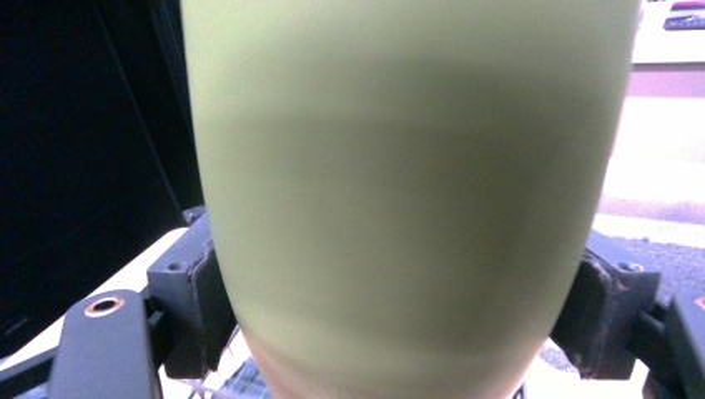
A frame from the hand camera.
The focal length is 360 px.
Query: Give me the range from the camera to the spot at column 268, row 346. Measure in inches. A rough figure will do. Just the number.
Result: 3
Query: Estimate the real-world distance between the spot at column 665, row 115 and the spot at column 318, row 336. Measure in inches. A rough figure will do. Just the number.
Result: 67
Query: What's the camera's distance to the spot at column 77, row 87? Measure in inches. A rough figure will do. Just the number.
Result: 41
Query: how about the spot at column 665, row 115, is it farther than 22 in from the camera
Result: yep
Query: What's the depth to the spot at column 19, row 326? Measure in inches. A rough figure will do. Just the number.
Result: 37
